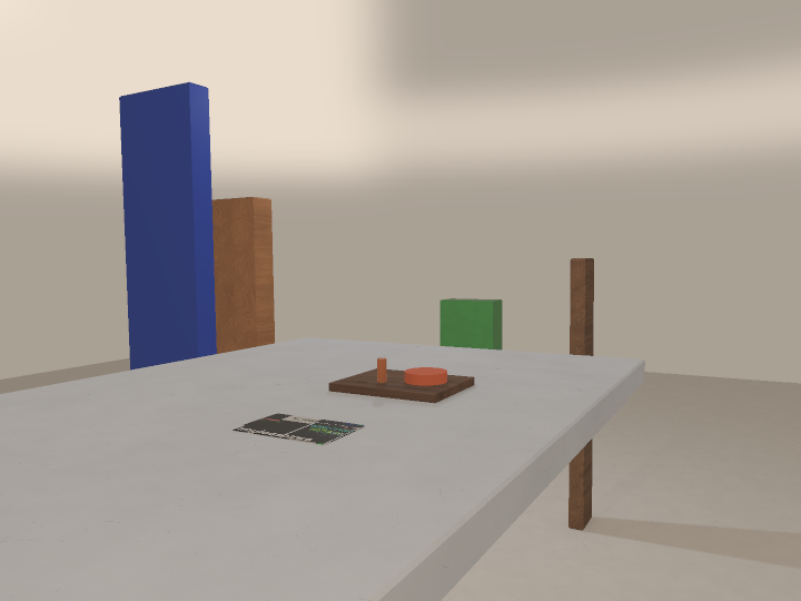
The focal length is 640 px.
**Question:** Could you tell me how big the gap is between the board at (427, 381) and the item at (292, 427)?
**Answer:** Approx. 9.2 cm.

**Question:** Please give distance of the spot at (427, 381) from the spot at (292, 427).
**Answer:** Approx. 15.8 cm.

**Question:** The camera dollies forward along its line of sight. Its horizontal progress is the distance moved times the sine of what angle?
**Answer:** Approx. 86°.

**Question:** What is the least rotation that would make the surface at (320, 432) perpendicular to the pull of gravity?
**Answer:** Approx. 0°.

